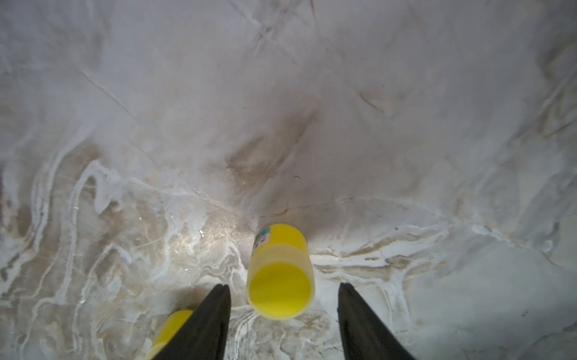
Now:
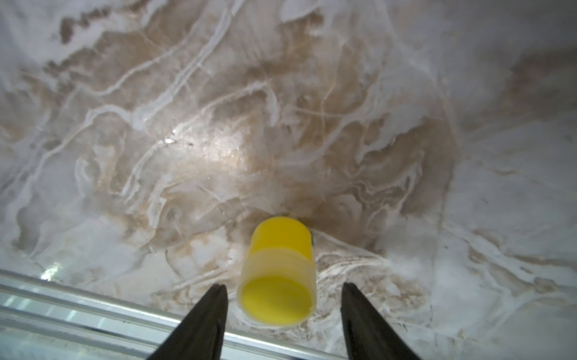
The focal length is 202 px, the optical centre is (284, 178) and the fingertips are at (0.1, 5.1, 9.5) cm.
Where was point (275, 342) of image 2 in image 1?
out of view
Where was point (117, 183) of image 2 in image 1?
[68, 343]
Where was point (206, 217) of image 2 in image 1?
[133, 337]
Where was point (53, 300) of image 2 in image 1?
out of view
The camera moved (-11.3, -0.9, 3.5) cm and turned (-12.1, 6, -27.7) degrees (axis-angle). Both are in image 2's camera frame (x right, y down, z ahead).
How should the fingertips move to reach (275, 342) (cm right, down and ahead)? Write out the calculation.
Same point in image 1: out of view, so can't triangulate
Depth: about 16.0 cm
Right of the camera: about -0.7 cm
Down from the camera: about 12.1 cm
Offset = (right, down, depth) - fingertips = (-0.7, 12.1, 16.0) - (0.1, 5.1, 9.5) = (-0.8, 7.0, 6.5) cm
Would closing now pinch that exact spot? no
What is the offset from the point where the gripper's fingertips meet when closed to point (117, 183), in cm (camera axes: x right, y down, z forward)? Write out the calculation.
Same point in image 1: (68, 343)
Lens distortion: small
Corrected for the turn = (68, 343) rotated by (12.1, -6, 27.7) degrees = (-7, 178)
Shift in x = -7 - 117 = -124 px
Pixels from centre = -7 - 284 = -291 px
Depth = (focal length * move right - pixels from centre * move ahead) / shift = (202 * (-11.3) - (-291) * 3.5) / (-124) = (-2282.6 - (-1018.5)) / (-124) = -1264.1 / (-124) = 10.2 cm
Right of the camera = (x - centre x) * depth / focal length = (117 - 284) * 10.2 / 202 = -8.4 cm
Down from the camera = (y - centre y) * depth / focal length = (183 - 178) * 10.2 / 202 = 0.3 cm
Offset = (right, down, depth) - fingertips = (-8.4, 0.3, 10.2) - (0.1, 5.1, 9.5) = (-8.5, -4.8, 0.7) cm
Would closing now pinch that exact spot? no
